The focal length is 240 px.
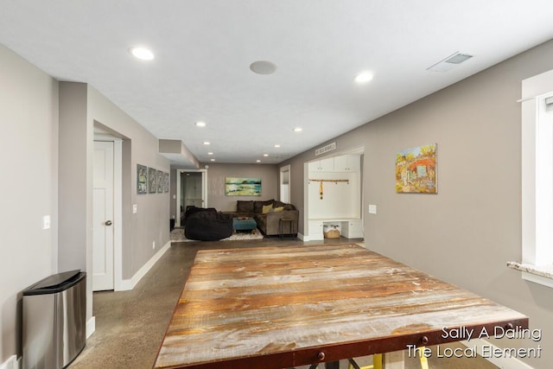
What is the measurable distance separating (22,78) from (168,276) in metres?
3.03

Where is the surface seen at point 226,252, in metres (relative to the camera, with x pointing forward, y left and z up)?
(1.76, 0.36, -0.50)

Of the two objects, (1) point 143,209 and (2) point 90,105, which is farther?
(1) point 143,209

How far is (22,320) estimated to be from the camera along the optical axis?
5.61 feet

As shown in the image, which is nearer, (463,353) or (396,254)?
(463,353)

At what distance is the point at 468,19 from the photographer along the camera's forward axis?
1381 millimetres

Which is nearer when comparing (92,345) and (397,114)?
(92,345)

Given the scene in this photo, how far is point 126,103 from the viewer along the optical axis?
2725 mm

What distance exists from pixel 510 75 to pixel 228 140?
4.09 m

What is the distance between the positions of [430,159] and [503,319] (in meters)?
1.93

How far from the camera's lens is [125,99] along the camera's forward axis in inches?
103

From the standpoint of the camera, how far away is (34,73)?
188 centimetres

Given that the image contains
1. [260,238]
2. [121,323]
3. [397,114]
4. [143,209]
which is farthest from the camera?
[260,238]

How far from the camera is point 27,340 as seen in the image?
5.59 ft

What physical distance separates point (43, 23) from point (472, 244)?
136 inches

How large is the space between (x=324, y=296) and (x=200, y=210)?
263 inches

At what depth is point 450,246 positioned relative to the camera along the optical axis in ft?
7.50

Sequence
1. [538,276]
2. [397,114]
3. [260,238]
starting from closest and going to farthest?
[538,276]
[397,114]
[260,238]

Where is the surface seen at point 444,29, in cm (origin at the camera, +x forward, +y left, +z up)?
(147, -102, 94)

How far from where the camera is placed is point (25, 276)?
5.82 ft

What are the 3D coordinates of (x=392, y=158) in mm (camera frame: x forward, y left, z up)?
(3061, -1474, 329)

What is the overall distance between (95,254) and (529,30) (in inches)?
184

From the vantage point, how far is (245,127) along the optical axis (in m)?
3.82
